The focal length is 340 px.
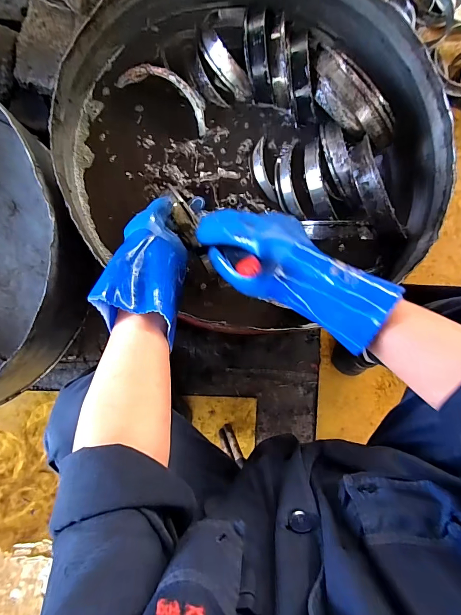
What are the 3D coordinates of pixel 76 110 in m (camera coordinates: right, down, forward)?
(-0.245, -0.313, 0.542)

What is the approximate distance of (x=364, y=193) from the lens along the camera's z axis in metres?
0.505

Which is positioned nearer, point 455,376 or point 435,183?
point 455,376

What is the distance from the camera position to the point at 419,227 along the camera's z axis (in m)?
0.569

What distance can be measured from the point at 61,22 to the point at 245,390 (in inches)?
37.54

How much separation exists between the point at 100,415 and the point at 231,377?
0.568 metres

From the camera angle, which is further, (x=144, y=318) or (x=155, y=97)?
(x=155, y=97)

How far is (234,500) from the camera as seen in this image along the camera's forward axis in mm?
378

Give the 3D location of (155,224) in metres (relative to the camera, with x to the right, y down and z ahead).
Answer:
(-0.094, -0.103, 0.425)

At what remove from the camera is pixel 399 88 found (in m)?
0.597

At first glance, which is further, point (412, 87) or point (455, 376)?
point (412, 87)

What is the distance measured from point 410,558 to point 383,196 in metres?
0.434

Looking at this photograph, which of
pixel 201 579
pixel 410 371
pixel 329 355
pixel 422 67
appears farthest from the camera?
pixel 329 355

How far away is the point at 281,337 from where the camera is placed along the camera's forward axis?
877 mm

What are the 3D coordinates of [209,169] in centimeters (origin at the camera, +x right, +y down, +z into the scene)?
(-3.6, -23.1, 57.0)

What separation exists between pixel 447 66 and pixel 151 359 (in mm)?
1137

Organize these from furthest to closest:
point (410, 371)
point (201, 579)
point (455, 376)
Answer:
point (410, 371) > point (455, 376) > point (201, 579)

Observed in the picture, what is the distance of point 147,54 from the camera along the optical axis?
576mm

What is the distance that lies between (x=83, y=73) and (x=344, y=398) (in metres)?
0.874

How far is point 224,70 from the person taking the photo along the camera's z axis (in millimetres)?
553

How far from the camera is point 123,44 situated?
562 millimetres

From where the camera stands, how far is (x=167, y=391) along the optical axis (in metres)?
0.359

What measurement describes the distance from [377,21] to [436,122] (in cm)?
18.7
